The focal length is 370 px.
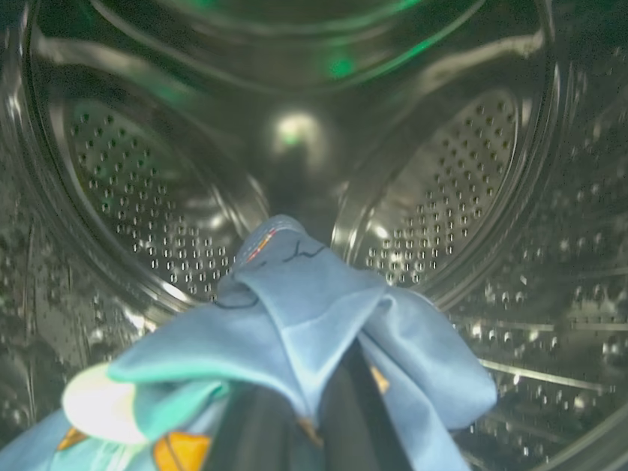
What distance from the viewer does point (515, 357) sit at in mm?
343

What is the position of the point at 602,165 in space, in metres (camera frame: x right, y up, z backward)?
(0.239, 0.058, -0.296)

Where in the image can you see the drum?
(136,178)

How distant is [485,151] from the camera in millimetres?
369

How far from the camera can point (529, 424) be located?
299mm

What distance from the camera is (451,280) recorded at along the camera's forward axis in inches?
16.85

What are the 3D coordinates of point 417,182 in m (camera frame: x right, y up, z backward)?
(0.106, 0.055, -0.379)

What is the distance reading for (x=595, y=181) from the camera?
30.4 centimetres

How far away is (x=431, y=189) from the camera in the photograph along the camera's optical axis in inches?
15.15

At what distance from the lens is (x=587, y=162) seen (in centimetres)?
31.0

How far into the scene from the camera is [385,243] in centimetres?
40.2
